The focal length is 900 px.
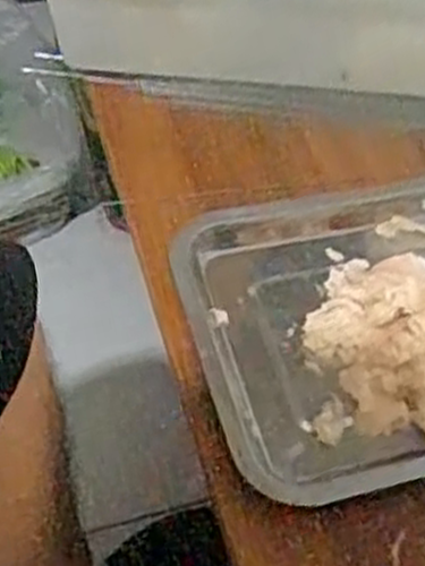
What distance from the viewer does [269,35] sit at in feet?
2.164

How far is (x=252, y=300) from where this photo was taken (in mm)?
592

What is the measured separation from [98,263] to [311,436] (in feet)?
1.611

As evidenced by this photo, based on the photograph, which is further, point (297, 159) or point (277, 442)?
point (297, 159)

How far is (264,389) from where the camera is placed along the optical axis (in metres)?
0.560

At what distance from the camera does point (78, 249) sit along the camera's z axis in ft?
3.199

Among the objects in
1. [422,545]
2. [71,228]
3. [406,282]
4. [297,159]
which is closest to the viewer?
[422,545]

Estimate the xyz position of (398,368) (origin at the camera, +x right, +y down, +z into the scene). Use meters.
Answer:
(0.114, 0.052, 0.556)

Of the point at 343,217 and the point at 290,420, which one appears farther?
the point at 343,217

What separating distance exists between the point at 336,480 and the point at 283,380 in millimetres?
73

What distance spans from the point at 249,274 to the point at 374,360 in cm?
10.0

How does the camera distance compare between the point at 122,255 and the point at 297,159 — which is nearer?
the point at 297,159

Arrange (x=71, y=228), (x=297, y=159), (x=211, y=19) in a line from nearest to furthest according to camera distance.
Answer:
(x=211, y=19)
(x=297, y=159)
(x=71, y=228)

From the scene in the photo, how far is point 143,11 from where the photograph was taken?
638 mm

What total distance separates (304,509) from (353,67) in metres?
0.344

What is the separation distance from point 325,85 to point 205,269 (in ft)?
0.664

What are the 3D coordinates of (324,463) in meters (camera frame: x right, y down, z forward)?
(0.065, 0.104, 0.530)

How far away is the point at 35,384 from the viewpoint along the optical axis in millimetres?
505

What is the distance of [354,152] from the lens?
74.5 centimetres

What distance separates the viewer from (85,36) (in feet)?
2.183

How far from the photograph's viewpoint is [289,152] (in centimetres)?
74.9

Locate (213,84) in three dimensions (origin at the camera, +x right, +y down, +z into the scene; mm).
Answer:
(1, -156, 704)

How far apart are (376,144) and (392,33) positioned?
0.109m
